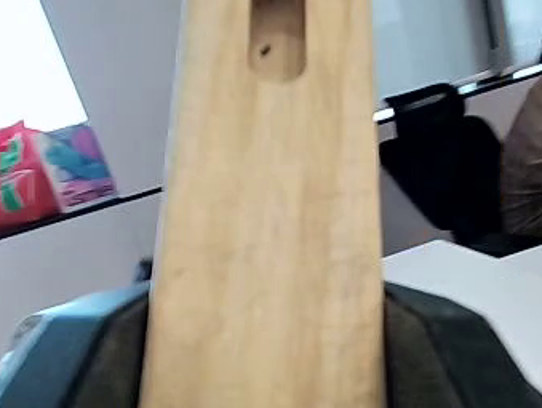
How far is the point at (363,351) from the point at (66,314)? I need it in millimetres.

47

Please compare the point at (66,314) and the point at (525,159) and say which is nearer to the camera.

point at (66,314)

Checking: how far is the point at (226,356) from my camera right now? I need it in millimetres.

76

Can you measure the point at (226,356) to the point at (326,144)? I need it in millimetres.

42

From where the camera is, is the point at (333,56) the more distant one compared to the point at (378,407)? Answer yes or no.

yes

Depth reading at the point at (326,144)? I need it in millimetres.

91

Can you tell how far the point at (363,351) is from the camera? I need it in millimetres.

77

